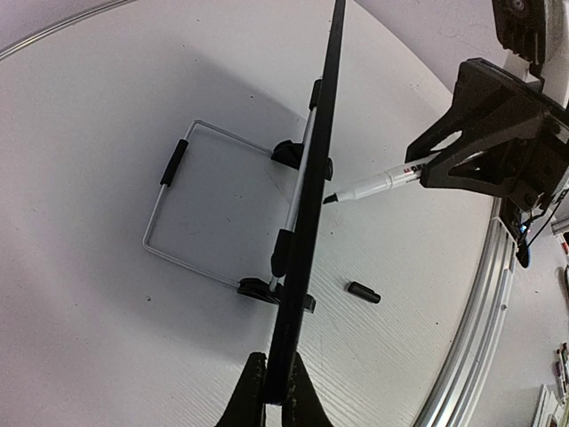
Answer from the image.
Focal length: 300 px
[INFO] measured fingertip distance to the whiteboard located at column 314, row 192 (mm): 59
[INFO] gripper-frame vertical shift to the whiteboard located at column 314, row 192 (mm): up 57
